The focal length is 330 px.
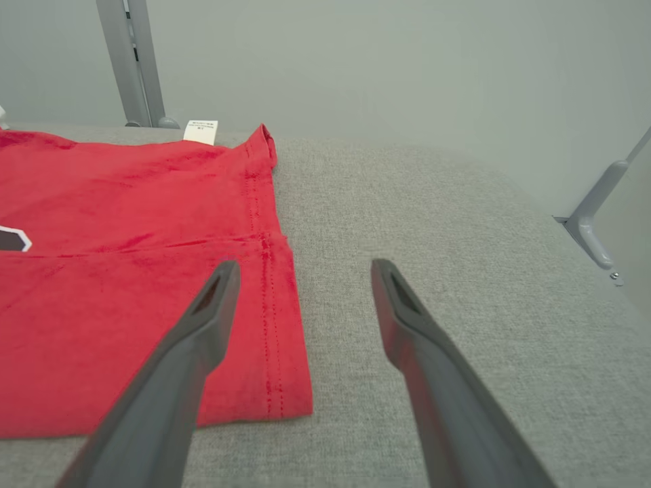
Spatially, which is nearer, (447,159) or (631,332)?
(631,332)

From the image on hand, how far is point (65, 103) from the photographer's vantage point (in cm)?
55.2

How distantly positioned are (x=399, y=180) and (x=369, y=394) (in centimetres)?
20.2

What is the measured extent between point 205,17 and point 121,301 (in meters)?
0.536

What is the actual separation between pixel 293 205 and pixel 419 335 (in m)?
0.183

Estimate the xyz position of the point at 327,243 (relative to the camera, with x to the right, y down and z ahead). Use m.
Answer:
(0.001, 0.000, 0.224)

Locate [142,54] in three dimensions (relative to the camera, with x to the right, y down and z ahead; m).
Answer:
(-0.308, -0.322, 0.533)

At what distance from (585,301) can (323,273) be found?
0.179 m

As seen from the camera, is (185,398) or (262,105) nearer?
(185,398)

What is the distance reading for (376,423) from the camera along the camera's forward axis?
0.147 meters

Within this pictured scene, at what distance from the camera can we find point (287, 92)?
60.5 centimetres

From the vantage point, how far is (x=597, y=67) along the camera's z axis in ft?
2.037

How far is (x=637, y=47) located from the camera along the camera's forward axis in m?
0.600

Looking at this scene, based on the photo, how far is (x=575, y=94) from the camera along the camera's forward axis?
2.142 feet

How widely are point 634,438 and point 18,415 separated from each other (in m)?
0.277

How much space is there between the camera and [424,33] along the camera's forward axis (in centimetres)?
56.1

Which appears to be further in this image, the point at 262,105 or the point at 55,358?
the point at 262,105

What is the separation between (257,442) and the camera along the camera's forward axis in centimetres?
13.2

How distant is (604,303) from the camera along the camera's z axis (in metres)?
0.240

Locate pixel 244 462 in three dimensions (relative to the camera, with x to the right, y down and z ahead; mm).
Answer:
(-31, 85, 126)

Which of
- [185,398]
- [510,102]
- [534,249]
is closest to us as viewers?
[185,398]

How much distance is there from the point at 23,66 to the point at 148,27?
0.756 ft

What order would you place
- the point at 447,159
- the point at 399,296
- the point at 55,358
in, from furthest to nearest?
the point at 447,159, the point at 55,358, the point at 399,296
